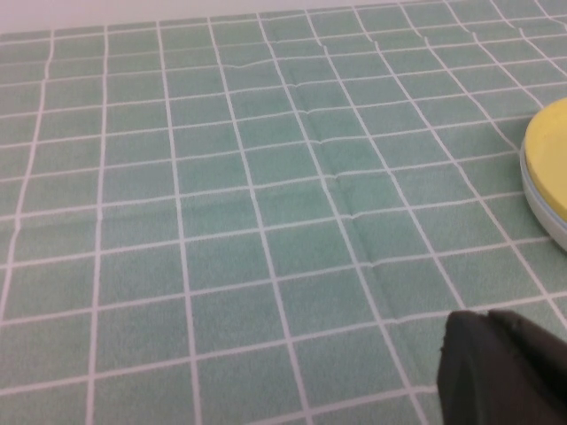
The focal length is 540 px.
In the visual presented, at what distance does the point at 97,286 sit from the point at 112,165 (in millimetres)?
113

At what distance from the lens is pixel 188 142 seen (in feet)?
1.343

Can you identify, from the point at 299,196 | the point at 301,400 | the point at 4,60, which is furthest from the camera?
the point at 4,60

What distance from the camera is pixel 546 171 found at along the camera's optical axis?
0.352 metres

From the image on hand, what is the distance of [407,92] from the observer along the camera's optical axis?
1.491ft

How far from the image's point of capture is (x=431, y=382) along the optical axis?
269 mm

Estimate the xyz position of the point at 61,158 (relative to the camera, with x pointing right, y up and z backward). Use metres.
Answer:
(-0.166, 0.044, -0.401)

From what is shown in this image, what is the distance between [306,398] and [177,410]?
62 mm

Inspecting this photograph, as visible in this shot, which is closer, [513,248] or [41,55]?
[513,248]

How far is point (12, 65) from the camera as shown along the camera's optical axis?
49.9 cm

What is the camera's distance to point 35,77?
19.03 inches

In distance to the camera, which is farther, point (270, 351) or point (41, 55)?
point (41, 55)

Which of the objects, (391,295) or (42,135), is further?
(42,135)

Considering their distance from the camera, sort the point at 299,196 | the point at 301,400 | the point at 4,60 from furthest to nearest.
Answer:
the point at 4,60, the point at 299,196, the point at 301,400

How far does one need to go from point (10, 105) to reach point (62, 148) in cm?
8.6

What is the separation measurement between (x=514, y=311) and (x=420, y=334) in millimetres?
56

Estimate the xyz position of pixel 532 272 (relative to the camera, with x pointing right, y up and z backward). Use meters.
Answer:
(0.144, -0.032, -0.318)

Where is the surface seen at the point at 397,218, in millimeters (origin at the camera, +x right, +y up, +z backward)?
(73, -1, -351)

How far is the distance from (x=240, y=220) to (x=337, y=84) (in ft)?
0.592

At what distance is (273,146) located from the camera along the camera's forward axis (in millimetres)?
403

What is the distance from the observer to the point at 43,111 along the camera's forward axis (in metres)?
0.446

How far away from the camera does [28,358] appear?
282mm

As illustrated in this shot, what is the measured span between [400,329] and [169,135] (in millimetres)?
233
